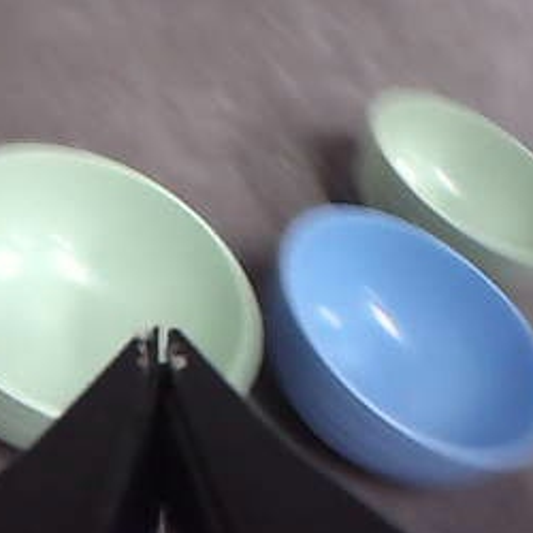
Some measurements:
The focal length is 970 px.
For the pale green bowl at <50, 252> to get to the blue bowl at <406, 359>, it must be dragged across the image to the right.
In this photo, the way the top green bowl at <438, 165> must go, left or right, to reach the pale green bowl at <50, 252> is left.
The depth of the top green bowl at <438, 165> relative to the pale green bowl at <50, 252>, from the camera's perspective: farther.
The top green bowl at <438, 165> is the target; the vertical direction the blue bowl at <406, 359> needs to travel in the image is up.
